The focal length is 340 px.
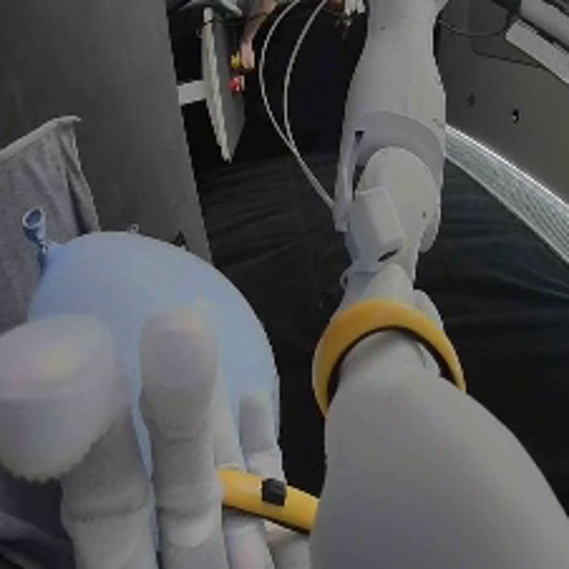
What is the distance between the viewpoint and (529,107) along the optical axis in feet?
5.379

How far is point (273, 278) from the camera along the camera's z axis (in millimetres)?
1503

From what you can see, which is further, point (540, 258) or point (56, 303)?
point (540, 258)

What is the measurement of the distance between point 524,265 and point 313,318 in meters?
1.104

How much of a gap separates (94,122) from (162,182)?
215 mm

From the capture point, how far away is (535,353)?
101.6cm

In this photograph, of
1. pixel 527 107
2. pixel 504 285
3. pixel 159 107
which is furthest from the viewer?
pixel 527 107

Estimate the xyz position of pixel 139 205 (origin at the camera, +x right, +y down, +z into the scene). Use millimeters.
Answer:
(-203, -96, 472)

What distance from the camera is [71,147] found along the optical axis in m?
0.310

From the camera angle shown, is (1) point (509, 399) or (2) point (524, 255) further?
(2) point (524, 255)

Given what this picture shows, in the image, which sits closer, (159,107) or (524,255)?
(159,107)

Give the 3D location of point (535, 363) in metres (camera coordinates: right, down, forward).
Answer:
(0.888, 0.179, 0.983)

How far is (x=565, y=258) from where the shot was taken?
1.420 metres

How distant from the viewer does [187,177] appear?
73.6 cm

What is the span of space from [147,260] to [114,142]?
28.0cm

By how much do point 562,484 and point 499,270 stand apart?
946 millimetres

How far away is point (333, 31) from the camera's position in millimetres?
2500

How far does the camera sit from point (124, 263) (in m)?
0.192

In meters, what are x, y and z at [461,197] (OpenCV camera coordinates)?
(1.115, -0.509, 2.036)

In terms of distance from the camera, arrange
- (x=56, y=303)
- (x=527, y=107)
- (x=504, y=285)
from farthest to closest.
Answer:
(x=527, y=107) → (x=504, y=285) → (x=56, y=303)

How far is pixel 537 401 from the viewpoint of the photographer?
2.847 ft

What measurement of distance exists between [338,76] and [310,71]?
8.89 inches

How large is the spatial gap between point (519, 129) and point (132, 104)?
7.026ft
